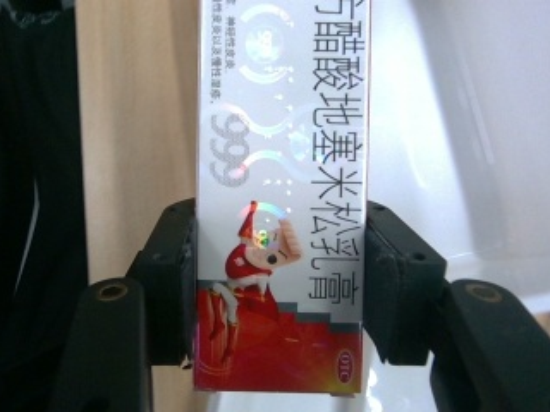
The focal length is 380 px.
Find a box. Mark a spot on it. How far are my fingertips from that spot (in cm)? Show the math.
Where the fingertips would meet: pixel (271, 227), depth ≈ 11.2 cm
Box: pixel (284, 48), depth ≈ 9.0 cm
Ahead = object depth − fingertip depth = 9.0 − 11.2 = -2.2 cm
Right of the fingertips ≈ 0.2 cm
Down from the fingertips ≈ -4.5 cm
Straight-line distance = √(ahead² + right² + down²) = √((-2.2)² + 0.2² + (-4.5)²) = 5.0 cm
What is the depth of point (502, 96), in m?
0.278
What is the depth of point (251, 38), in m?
0.091
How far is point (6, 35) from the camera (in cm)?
35.0
